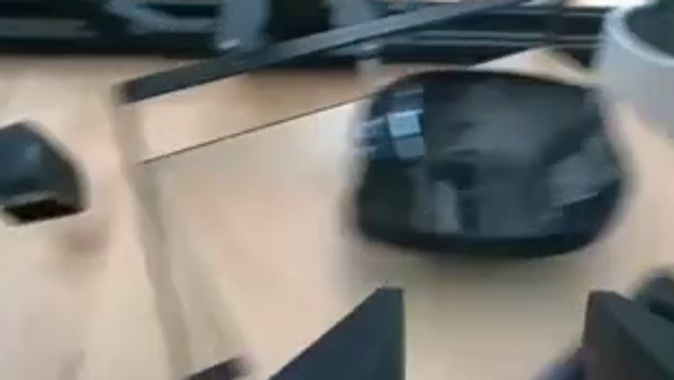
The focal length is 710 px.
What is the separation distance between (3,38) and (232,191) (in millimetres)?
446

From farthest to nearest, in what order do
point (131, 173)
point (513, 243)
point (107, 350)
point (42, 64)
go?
point (42, 64)
point (131, 173)
point (107, 350)
point (513, 243)

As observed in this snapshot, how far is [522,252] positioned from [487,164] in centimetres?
3.5

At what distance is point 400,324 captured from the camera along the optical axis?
0.093 meters

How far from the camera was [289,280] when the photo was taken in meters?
0.241

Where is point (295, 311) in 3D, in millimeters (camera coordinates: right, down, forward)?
(-13, 39, 232)

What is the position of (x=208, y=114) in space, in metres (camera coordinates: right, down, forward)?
(-0.095, -0.056, 0.554)

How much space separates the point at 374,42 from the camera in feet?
1.978

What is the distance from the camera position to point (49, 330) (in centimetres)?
41.0

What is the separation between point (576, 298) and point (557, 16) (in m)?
0.489

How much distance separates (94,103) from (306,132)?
13.38 inches

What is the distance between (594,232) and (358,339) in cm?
15.5

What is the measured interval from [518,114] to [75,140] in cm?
38.7

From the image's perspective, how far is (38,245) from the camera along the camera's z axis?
0.461 meters

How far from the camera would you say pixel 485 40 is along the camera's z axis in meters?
0.634

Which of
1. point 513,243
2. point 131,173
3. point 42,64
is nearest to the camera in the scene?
point 513,243

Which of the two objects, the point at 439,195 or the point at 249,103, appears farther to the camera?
the point at 249,103

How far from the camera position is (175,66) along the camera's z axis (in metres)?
0.620

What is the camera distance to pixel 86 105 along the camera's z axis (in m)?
0.582

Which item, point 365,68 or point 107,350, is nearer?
point 107,350

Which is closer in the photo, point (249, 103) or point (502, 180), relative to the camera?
point (502, 180)

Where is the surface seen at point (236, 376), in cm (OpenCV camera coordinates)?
(-5.3, 10.0, 38.5)

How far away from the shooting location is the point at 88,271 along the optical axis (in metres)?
0.444
